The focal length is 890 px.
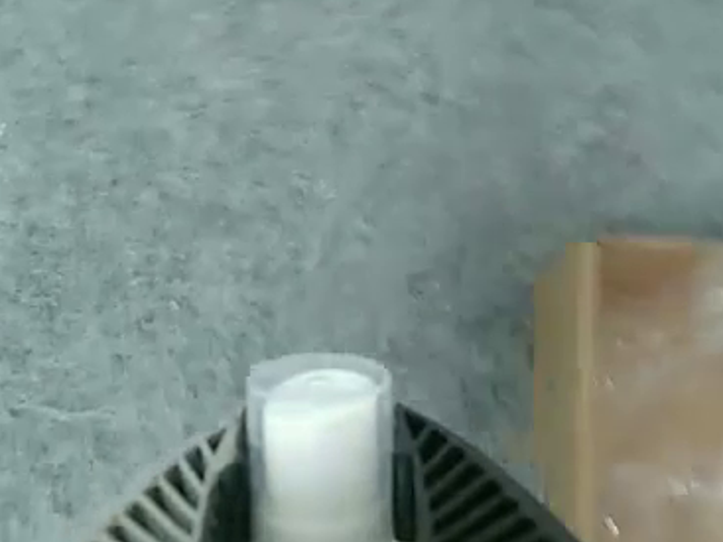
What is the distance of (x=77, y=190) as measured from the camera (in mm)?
376

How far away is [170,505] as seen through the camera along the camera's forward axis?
0.352ft

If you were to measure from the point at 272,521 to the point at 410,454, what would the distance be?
0.072 ft

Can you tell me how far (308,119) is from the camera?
0.405 metres

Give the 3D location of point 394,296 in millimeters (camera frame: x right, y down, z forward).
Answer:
(14, 11, 383)

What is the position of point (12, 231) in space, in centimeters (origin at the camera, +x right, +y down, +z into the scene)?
(-14.1, -1.6, 36.5)

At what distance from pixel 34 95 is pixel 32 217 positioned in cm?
5.5

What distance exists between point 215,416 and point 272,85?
0.152 metres

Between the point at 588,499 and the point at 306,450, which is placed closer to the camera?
the point at 306,450

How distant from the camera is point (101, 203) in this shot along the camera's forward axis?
14.82 inches

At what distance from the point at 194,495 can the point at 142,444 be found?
0.807 ft

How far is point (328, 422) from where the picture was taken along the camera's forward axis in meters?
0.121

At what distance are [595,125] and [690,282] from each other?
0.090 m

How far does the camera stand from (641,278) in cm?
37.3

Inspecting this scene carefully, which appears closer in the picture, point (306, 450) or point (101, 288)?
point (306, 450)

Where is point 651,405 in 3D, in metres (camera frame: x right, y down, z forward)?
(0.123, 0.057, 0.374)

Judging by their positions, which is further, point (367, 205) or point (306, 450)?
point (367, 205)

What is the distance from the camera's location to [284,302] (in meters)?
0.374

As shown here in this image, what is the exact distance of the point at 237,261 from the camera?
37.9cm

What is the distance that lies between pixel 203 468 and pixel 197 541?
1.7cm

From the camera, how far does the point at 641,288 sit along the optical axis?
1.246ft
